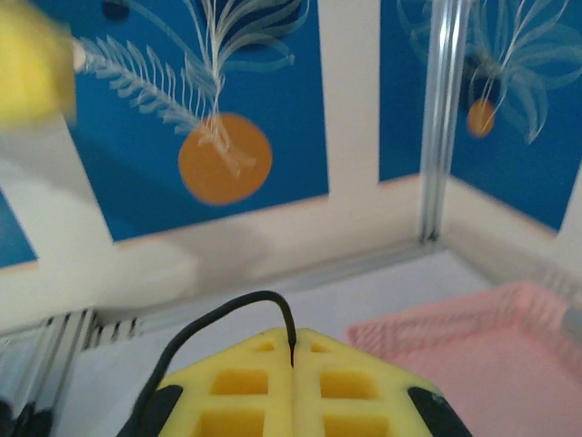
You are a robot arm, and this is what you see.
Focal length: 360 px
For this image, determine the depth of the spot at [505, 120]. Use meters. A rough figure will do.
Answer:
0.57 m
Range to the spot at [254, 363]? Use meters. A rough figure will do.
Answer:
0.07 m
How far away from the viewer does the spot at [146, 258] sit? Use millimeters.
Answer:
666 mm
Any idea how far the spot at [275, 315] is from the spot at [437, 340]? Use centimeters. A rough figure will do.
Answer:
26 cm
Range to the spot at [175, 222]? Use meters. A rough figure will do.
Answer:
0.65 m
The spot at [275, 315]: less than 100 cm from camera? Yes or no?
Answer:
Yes
